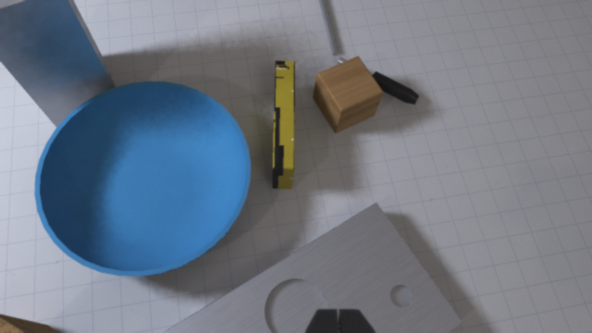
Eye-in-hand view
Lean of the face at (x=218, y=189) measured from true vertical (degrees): 60
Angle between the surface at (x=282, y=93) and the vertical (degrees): 90
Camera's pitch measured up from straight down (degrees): 24
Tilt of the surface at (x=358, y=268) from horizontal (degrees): 0
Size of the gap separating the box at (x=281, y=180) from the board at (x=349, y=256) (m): 0.04
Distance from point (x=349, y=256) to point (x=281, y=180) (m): 0.07
